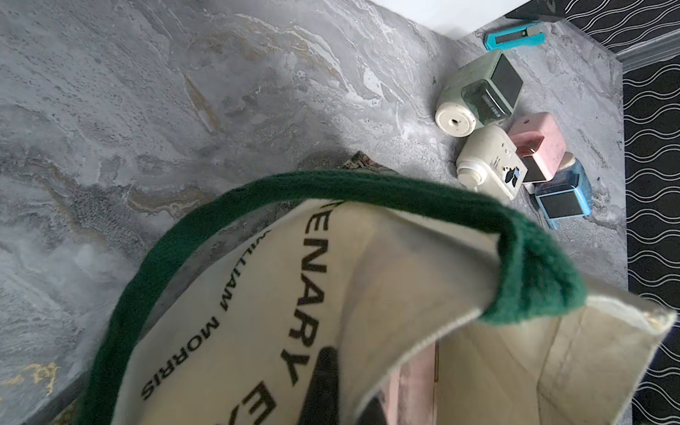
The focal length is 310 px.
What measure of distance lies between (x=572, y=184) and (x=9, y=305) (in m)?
0.591

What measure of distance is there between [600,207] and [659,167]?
19.1 centimetres

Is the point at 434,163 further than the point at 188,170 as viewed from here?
Yes

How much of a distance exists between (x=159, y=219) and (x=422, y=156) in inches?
11.22

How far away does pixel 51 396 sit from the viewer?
0.716ft

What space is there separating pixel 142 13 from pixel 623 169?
34.07 inches

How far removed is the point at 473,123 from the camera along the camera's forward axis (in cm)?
35.4

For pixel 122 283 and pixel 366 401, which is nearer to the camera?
pixel 366 401

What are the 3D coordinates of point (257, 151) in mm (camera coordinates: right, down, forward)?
(-76, -53, 282)

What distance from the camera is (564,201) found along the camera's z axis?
0.437 meters

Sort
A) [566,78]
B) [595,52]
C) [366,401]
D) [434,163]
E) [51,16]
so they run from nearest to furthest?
1. [366,401]
2. [51,16]
3. [434,163]
4. [566,78]
5. [595,52]

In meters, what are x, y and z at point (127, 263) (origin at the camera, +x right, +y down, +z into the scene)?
(-0.160, 0.036, 0.237)

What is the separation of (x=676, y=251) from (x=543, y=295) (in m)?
0.821

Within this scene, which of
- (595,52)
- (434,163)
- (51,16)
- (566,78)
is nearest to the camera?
(51,16)

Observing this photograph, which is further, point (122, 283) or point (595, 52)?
point (595, 52)

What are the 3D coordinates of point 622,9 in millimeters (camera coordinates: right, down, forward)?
(539, -361, 555)

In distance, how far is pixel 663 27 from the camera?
23.31 inches

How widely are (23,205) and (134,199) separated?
0.062m

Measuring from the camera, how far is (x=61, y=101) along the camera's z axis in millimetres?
219

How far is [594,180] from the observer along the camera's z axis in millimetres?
580

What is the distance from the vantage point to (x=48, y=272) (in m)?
0.217

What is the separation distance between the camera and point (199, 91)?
26.0 cm

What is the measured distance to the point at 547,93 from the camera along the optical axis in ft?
1.682
